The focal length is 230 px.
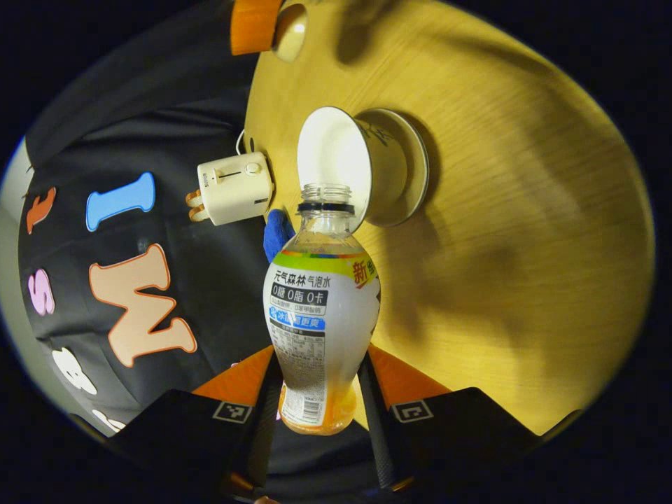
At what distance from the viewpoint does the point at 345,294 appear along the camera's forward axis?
3.35 inches

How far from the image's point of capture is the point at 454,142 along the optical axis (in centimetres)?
10.0

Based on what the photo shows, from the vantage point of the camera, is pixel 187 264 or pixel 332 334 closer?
pixel 332 334

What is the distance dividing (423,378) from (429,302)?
0.248 feet

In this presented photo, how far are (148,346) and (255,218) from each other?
21.39 inches

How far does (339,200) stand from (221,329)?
0.574 meters

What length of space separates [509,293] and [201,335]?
0.634 m

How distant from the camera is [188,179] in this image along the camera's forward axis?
1.797 ft

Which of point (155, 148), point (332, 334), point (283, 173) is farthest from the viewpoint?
point (155, 148)

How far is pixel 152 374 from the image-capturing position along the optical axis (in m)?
0.372

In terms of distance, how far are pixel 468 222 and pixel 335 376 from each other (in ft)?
0.390

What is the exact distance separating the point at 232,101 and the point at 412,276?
0.963 m

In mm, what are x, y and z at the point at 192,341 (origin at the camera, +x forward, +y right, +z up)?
(457, -374, -268)

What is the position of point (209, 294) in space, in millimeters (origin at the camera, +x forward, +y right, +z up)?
(522, -338, -129)

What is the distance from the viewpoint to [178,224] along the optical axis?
531 millimetres

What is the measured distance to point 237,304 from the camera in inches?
21.72

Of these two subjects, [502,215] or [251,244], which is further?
[251,244]

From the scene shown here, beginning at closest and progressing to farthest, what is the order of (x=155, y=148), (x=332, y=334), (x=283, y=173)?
(x=332, y=334) < (x=283, y=173) < (x=155, y=148)

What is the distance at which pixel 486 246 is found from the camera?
0.344 ft

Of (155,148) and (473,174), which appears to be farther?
(155,148)

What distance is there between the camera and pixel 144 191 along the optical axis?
0.487m

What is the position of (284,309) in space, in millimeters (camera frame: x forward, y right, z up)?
(86, -20, -26)

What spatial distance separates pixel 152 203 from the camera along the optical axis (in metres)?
0.494
